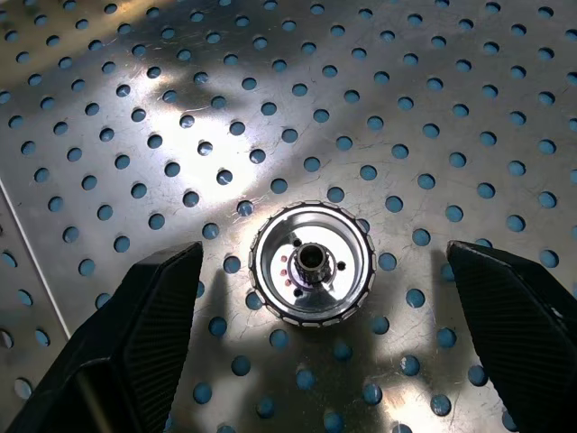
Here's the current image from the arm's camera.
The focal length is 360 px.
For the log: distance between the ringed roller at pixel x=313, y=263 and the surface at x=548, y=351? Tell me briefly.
Straight line: 0.064 meters.
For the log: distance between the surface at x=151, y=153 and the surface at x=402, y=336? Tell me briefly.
Straight line: 0.116 meters.
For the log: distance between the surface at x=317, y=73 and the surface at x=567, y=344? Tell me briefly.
Straight line: 0.128 meters.
